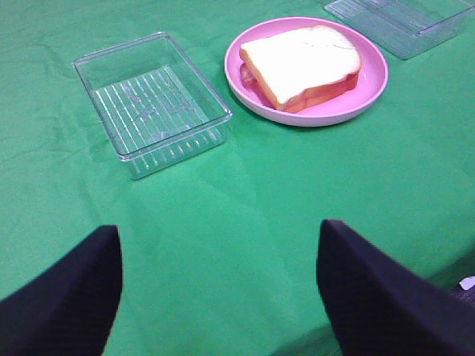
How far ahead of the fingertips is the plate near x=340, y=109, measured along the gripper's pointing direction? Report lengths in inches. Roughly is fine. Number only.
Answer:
15
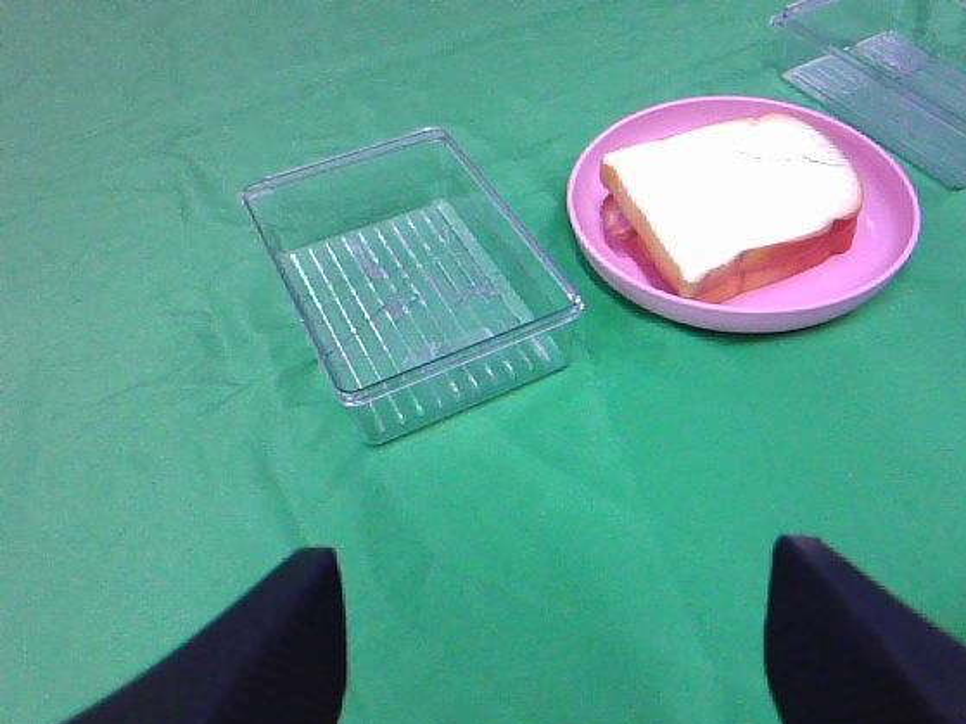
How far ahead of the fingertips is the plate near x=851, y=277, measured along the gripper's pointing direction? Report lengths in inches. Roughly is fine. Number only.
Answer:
15
